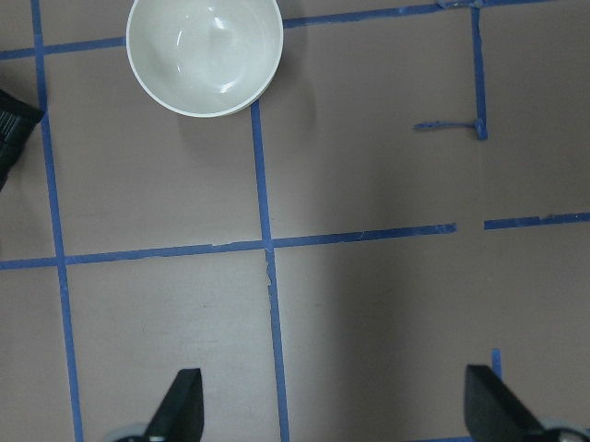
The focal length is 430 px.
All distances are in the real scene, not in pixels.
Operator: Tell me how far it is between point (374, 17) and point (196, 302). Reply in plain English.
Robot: I'd say 370 millimeters.
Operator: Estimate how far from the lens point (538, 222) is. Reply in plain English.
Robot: Approximately 462 millimeters.
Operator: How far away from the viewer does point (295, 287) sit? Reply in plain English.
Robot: Roughly 478 millimeters.
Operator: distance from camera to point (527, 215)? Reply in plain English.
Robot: 463 millimeters or so.
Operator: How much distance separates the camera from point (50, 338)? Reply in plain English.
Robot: The depth is 494 millimeters.
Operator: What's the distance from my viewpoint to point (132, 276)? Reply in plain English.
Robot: That's 487 millimeters.
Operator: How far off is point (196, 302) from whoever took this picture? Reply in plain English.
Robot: 485 millimeters, roughly.
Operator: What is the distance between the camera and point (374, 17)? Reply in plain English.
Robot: It's about 462 millimeters away.
